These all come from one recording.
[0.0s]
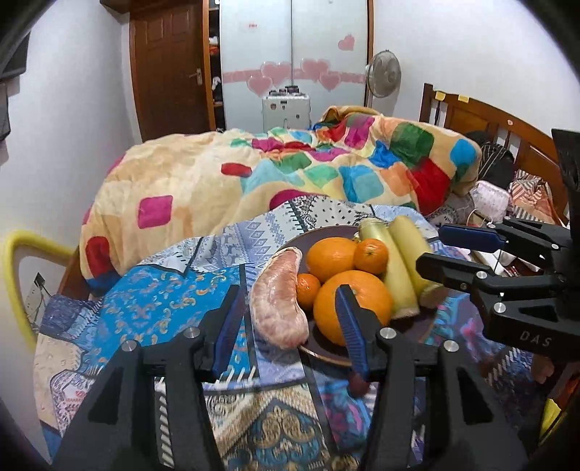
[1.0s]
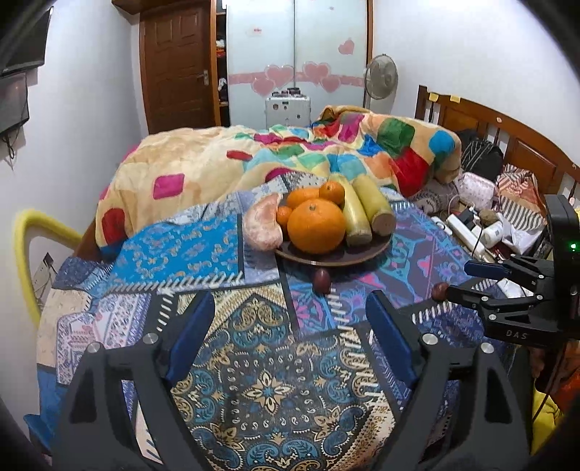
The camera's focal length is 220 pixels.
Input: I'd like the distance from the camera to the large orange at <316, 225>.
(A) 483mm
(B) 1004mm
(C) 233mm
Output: C
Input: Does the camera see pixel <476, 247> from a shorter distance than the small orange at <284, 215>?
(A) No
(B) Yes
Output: A
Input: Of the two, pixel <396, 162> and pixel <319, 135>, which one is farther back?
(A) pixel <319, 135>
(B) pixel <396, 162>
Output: A
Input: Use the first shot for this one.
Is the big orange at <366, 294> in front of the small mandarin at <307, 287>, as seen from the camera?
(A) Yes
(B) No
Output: A
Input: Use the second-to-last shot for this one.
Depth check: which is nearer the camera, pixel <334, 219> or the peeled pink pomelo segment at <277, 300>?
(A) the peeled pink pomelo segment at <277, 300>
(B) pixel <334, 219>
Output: A
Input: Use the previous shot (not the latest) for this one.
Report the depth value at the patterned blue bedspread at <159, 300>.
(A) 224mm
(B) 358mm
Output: A
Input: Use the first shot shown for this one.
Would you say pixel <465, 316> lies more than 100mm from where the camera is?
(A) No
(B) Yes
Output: B
